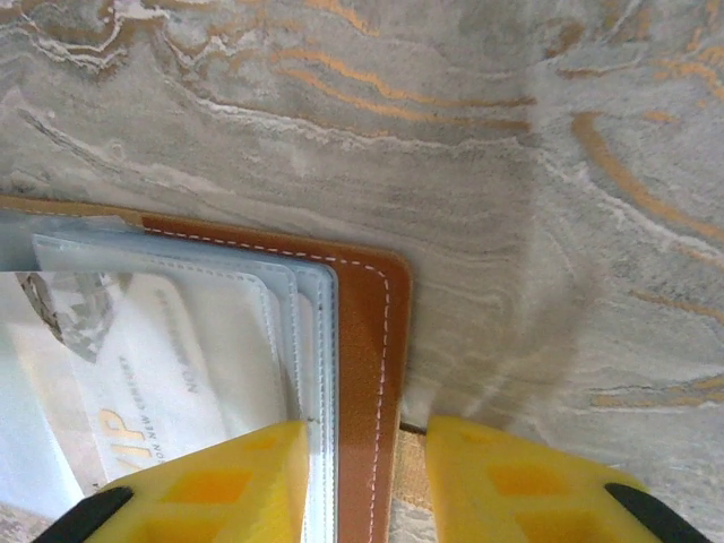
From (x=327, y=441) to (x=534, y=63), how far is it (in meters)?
0.080

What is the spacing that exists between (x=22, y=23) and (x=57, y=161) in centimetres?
2.7

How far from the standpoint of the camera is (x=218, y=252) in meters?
0.083

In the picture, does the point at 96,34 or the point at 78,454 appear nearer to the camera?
the point at 96,34

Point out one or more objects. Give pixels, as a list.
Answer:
- clear sleeves (289, 328)

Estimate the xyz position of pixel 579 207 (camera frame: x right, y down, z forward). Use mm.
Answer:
(34, -10, 69)

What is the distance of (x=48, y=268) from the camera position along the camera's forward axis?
9.3 cm

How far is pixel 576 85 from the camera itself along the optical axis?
0.205ft

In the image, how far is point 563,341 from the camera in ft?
0.255

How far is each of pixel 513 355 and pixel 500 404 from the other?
0.038 ft

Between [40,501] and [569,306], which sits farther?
[40,501]

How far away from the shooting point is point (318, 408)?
0.090 meters

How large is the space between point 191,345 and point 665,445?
0.092 m

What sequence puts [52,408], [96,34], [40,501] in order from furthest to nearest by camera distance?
[40,501] → [52,408] → [96,34]

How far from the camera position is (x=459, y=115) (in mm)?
69

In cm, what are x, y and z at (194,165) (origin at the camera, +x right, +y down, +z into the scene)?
(-3.3, -2.1, 8.7)

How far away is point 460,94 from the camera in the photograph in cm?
6.7

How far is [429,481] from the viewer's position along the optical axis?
9.5cm
